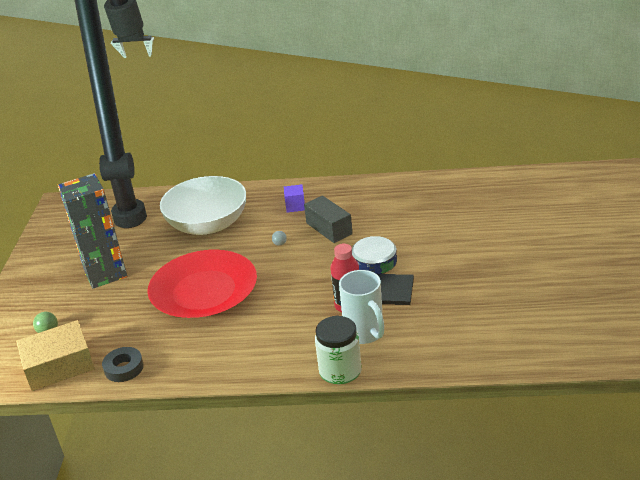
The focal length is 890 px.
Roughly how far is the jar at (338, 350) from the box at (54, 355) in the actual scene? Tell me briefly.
The distance is about 1.6 feet.
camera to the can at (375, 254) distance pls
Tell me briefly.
Maybe 5.5 feet.
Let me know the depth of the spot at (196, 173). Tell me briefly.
Roughly 12.5 feet from the viewpoint.
